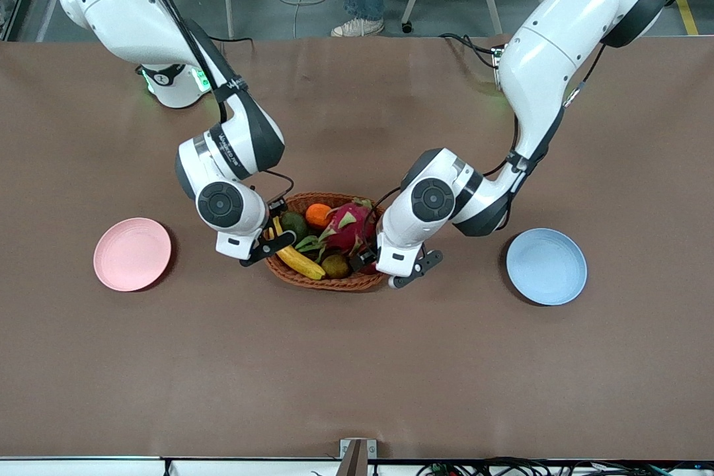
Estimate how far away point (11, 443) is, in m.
0.975
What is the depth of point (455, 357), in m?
1.030
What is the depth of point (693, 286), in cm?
107.9
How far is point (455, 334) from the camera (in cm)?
105.1
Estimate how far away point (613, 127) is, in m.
1.253
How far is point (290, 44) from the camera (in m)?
1.370
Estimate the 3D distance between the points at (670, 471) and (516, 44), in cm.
95.5
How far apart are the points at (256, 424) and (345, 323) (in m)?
0.303
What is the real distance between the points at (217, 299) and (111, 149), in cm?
56.3
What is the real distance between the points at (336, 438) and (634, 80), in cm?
131.6
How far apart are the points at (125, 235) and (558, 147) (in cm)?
120.6
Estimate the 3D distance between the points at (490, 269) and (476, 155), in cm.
33.1
